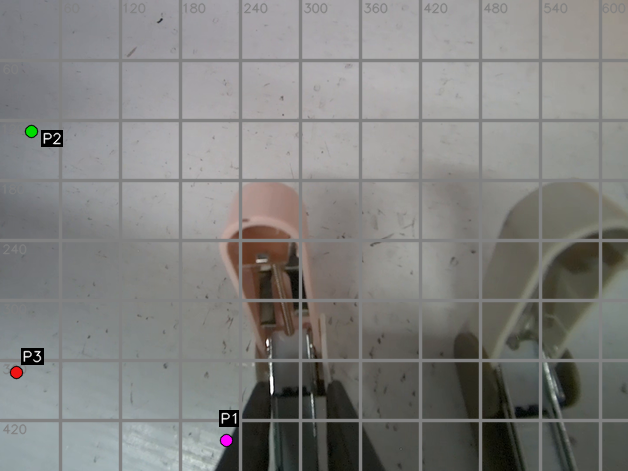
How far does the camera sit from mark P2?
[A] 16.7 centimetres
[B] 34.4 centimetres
[A] 16.7 centimetres
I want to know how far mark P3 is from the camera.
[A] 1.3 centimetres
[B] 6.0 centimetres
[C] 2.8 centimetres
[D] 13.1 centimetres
[D] 13.1 centimetres
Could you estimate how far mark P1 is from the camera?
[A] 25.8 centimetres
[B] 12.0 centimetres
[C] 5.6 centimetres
[B] 12.0 centimetres
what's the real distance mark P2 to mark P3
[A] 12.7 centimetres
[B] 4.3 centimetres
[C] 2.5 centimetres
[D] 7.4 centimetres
[A] 12.7 centimetres
